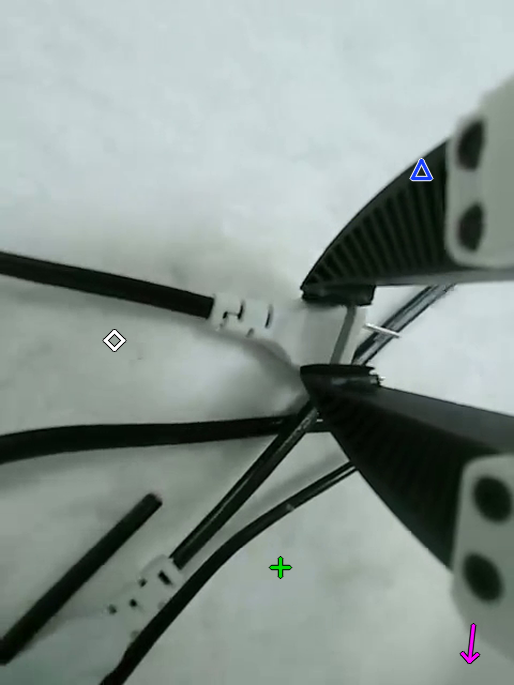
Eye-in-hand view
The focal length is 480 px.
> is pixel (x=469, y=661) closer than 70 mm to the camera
No
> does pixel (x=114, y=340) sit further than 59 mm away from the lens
Yes
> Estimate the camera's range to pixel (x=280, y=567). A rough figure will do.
About 126 mm.
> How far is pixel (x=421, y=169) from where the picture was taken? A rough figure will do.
I'd estimate 86 mm.
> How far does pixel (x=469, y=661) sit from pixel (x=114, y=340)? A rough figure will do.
Looks like 169 mm.
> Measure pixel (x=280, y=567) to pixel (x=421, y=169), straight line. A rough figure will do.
Somewhere around 99 mm.
